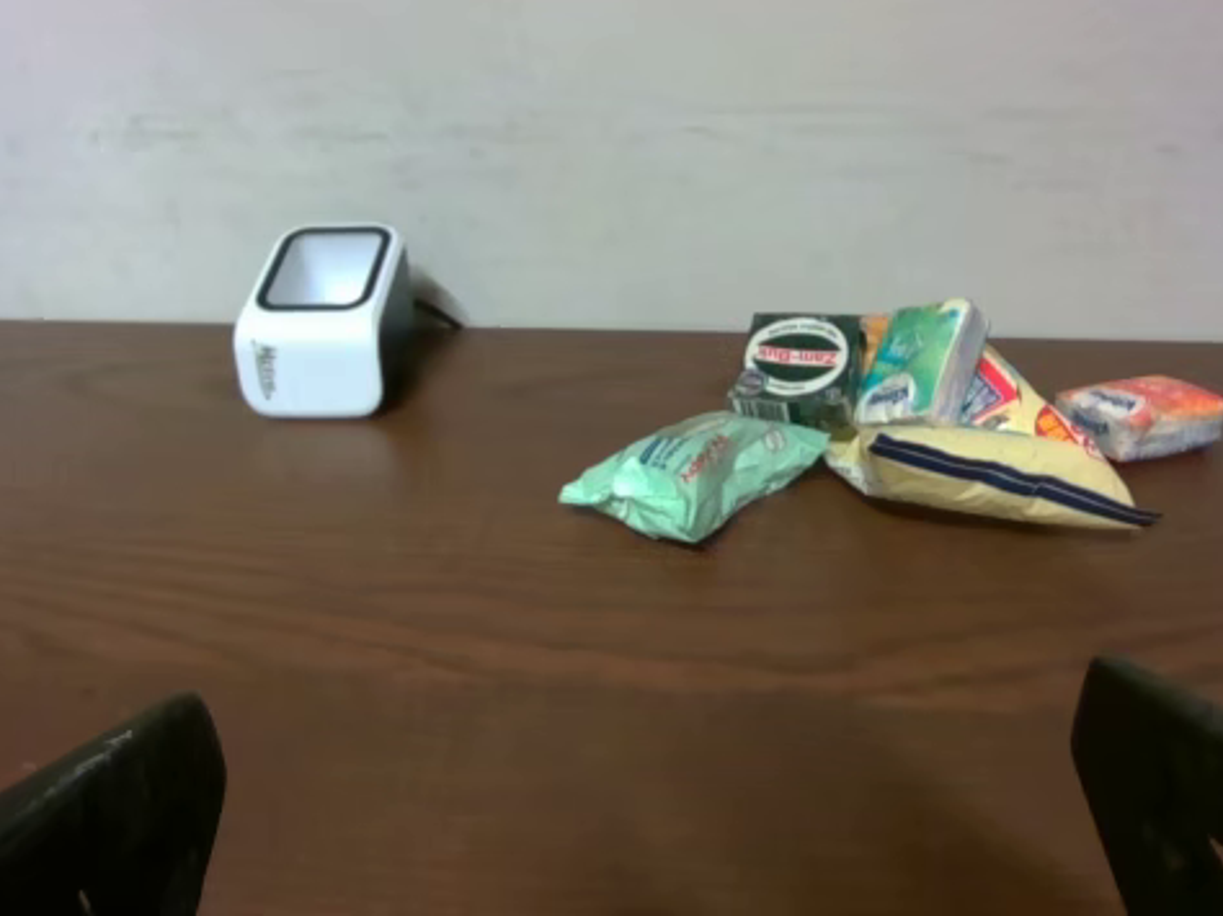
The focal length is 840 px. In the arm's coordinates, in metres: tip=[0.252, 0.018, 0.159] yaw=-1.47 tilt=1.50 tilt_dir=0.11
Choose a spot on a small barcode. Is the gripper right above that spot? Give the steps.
Small barcode: pixel (770, 411)
Going straight down, the gripper lands: below the picture
Offset right in the picture ≈ 0.069 m
Offset up in the picture ≈ 0.331 m
Picture right, in the arm's axes = (cos(yaw), sin(yaw)) = (cos(-1.47), sin(-1.47)) = (0.101, -0.995)
Picture up, in the arm's axes = (-sin(yaw), cos(yaw)) = (0.995, 0.101)
Move = offset right × picture right + offset up × picture up = 0.069 × (0.101, -0.995) + 0.331 × (0.995, 0.101) = (0.336, -0.035) m
New position = tip + move = (0.252, 0.018) + (0.336, -0.035) = (0.588, -0.017) m
Distance to move = √(0.336² + (-0.035)²) = 0.338 m
Lined up (within 0.02 m)? 0.338 ≥ 0.02, so no
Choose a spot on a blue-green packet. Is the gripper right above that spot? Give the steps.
Blue-green packet: pixel (713, 463)
Going straight down, the gripper lands: below the picture
Offset right in the picture ≈ 0.036 m
Offset up in the picture ≈ 0.285 m
Picture right, in the arm's axes = (cos(yaw), sin(yaw)) = (cos(-1.47), sin(-1.47)) = (0.101, -0.995)
Picture up, in the arm's axes = (-sin(yaw), cos(yaw)) = (0.995, 0.101)
Move = offset right × picture right + offset up × picture up = 0.036 × (0.101, -0.995) + 0.285 × (0.995, 0.101) = (0.287, -0.007) m
New position = tip + move = (0.252, 0.018) + (0.287, -0.007) = (0.539, 0.011) m
Distance to move = √(0.287² + (-0.007)²) = 0.287 m
Lined up (within 0.02 m)? 0.287 ≥ 0.02, so no
